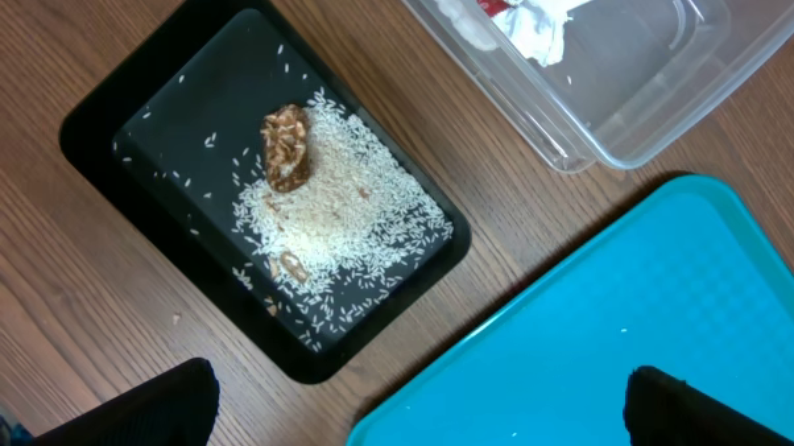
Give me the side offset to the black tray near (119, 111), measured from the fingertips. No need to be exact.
243 mm left, more or less.
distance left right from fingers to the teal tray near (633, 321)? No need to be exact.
About 187 mm right.
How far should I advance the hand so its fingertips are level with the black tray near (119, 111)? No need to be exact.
The black tray near (119, 111): 274 mm.
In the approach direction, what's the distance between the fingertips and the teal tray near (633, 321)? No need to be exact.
Looks like 236 mm.
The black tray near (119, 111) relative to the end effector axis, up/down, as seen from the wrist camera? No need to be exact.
Shift 10 mm up to line up.
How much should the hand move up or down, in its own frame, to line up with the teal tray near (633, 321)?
Shift 167 mm down.
